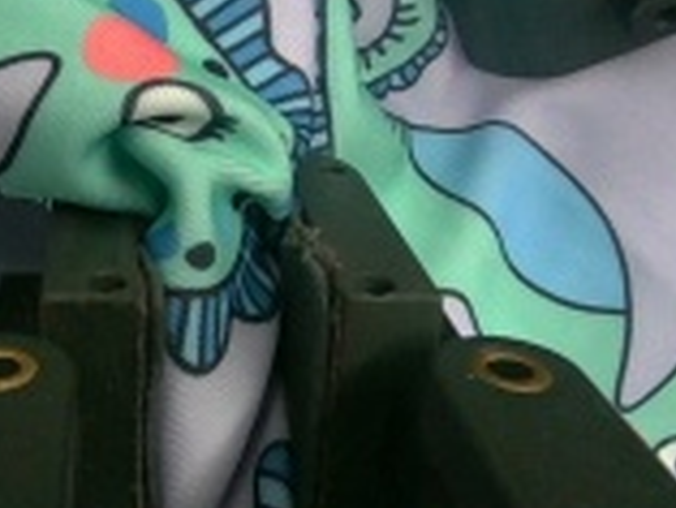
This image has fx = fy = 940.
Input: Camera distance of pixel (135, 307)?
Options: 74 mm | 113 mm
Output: 74 mm
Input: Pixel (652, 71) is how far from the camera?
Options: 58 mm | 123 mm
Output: 123 mm
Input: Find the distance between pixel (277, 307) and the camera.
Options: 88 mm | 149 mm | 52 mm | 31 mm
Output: 88 mm
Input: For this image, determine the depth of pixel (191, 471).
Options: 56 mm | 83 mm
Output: 83 mm
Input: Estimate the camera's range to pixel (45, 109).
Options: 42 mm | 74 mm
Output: 74 mm
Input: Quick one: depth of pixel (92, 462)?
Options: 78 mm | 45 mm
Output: 78 mm
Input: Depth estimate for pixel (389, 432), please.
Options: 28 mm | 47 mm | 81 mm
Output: 81 mm
